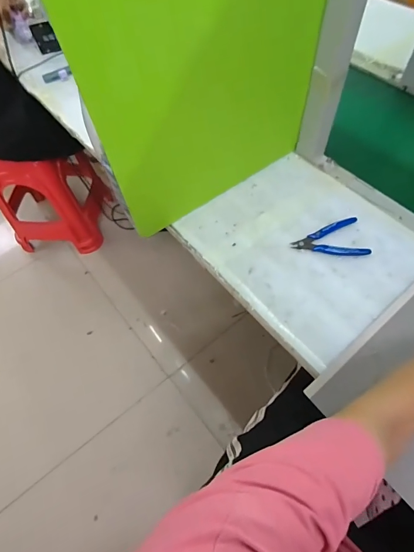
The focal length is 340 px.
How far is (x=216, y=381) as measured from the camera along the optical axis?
1.26 metres

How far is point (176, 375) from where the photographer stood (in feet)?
4.16

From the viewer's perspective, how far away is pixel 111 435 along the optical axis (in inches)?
47.06

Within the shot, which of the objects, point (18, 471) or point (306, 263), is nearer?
point (306, 263)

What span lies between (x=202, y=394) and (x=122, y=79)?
1060 millimetres

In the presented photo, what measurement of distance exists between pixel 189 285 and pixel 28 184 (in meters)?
0.73

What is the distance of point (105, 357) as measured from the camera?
1.35m

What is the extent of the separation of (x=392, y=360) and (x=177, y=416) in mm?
871

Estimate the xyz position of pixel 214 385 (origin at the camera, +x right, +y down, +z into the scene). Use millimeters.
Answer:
(27, 404, 1261)

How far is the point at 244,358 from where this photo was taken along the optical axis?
1259 mm

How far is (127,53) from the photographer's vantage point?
385 millimetres

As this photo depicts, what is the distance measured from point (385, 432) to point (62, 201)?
1353 millimetres

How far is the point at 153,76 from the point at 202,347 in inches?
40.40

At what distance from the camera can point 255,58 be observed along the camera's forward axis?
0.49 meters

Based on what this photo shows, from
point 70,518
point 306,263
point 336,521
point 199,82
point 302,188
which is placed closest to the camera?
point 336,521

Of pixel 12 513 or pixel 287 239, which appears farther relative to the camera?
pixel 12 513

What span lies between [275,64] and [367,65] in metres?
0.50

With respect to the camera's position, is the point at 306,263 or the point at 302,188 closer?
the point at 306,263

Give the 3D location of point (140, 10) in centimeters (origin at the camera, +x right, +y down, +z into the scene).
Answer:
(-7.1, -28.4, 36.7)

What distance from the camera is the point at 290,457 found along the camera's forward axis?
0.869 ft

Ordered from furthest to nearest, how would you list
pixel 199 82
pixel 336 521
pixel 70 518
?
pixel 70 518 → pixel 199 82 → pixel 336 521

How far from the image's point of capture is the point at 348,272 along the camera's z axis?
55.4 cm

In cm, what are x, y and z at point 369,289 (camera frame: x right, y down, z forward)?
(25.1, 2.1, 53.0)
